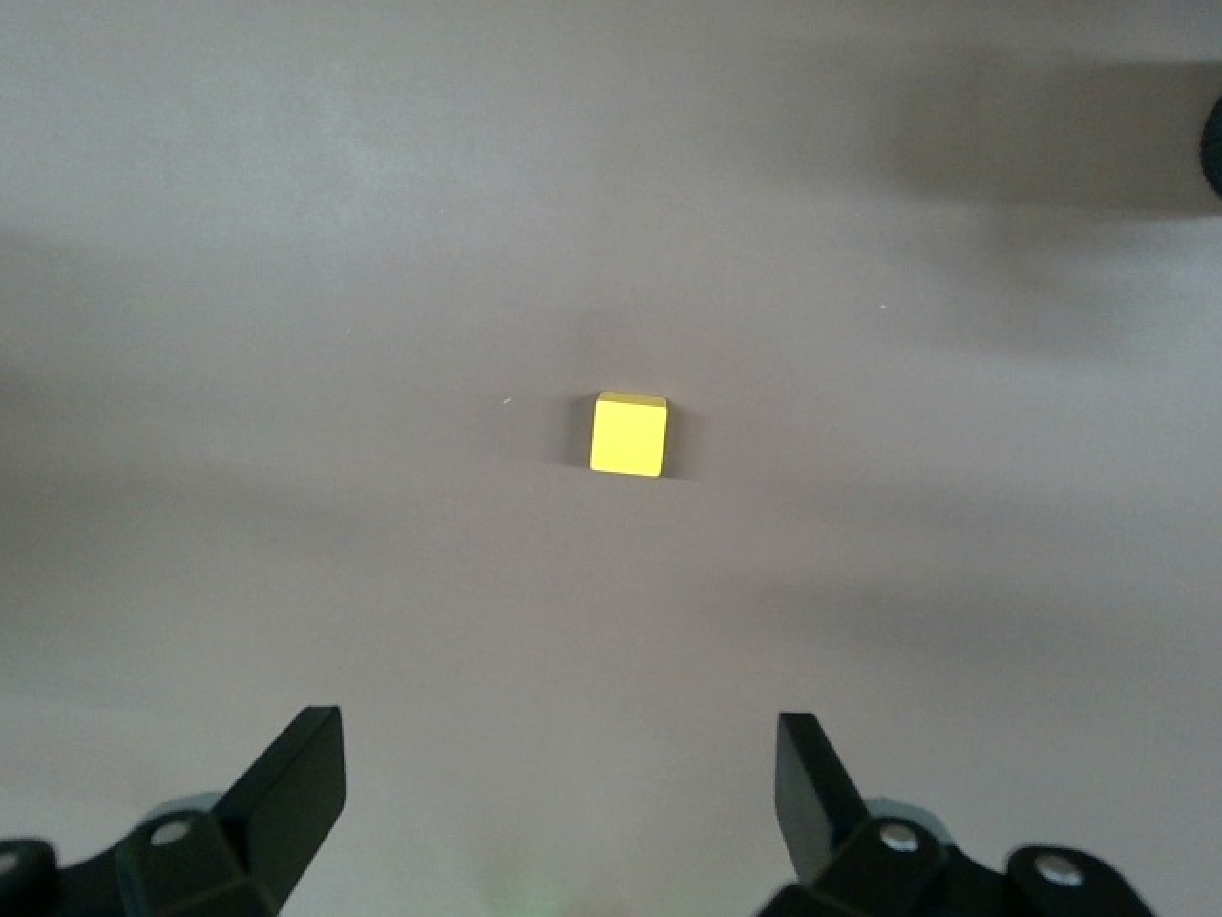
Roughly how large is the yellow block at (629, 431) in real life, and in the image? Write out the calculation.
Physical size ~ 5.5 cm
Opposite edges: (625, 472), (633, 394)
Apparent size = sqrt((633 - 625)**2 + (472 - 394)**2) = 78 px
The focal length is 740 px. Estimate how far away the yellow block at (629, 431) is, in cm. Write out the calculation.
Distance = focal length * physical size / apparent size = 740 * 5.5 / 78 = 52.2 cm
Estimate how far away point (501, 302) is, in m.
0.544
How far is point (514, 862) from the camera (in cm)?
65.6
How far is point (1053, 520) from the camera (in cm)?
55.5
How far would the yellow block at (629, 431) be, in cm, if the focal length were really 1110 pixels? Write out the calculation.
Distance = focal length * physical size / apparent size = 1110 * 5.5 / 78 = 78.3 cm
